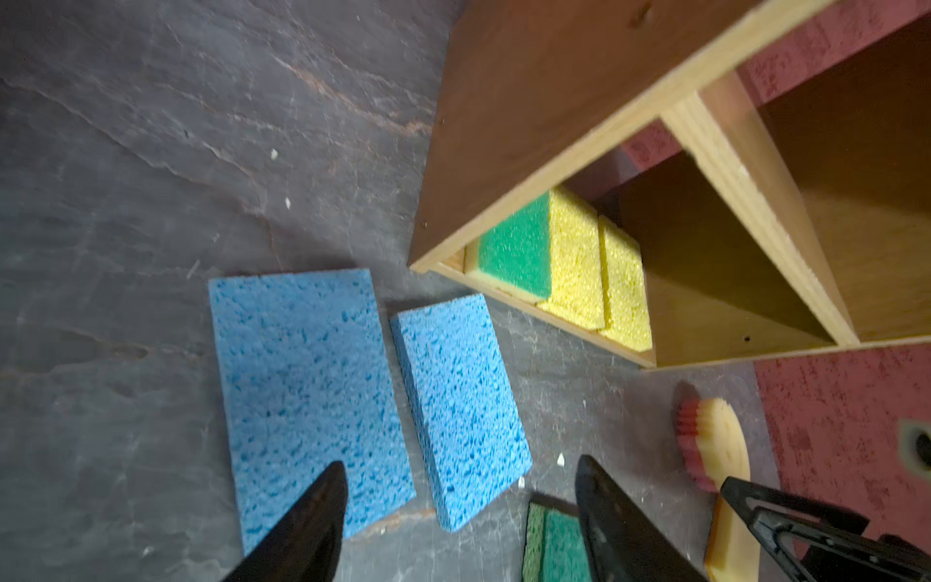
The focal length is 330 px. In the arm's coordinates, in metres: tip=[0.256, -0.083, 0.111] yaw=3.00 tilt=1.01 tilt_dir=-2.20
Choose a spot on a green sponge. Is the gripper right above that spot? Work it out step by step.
Green sponge: at (509, 257)
Where the gripper would land: (337, 458)
Error right in the image ≈ 0.093 m
Error up in the image ≈ 0.120 m
Image right, in the arm's axes = (cos(yaw), sin(yaw)) = (cos(3.00), sin(3.00)) = (-0.990, 0.141)
Image up, in the arm's axes = (-sin(yaw), cos(yaw)) = (-0.141, -0.990)
Move = error right × image right + error up × image up = 0.093 × (-0.990, 0.141) + 0.120 × (-0.141, -0.990) = (-0.109, -0.106) m
New position = tip + move = (0.256, -0.083) + (-0.109, -0.106) = (0.147, -0.189) m
Distance to move = √((-0.109)² + (-0.106)²) = 0.152 m
Lined up (within 0.02 m)? 0.152 ≥ 0.02, so no
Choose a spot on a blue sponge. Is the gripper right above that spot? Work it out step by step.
Blue sponge: at (470, 429)
Where the gripper would land: (337, 458)
Error right in the image ≈ 0.079 m
Error up in the image ≈ 0.013 m
Image right, in the arm's axes = (cos(yaw), sin(yaw)) = (cos(3.00), sin(3.00)) = (-0.990, 0.141)
Image up, in the arm's axes = (-sin(yaw), cos(yaw)) = (-0.141, -0.990)
Move = error right × image right + error up × image up = 0.079 × (-0.990, 0.141) + 0.013 × (-0.141, -0.990) = (-0.080, -0.002) m
New position = tip + move = (0.256, -0.083) + (-0.080, -0.002) = (0.176, -0.085) m
Distance to move = √((-0.080)² + (-0.002)²) = 0.080 m
Lined up (within 0.02 m)? 0.080 ≥ 0.02, so no
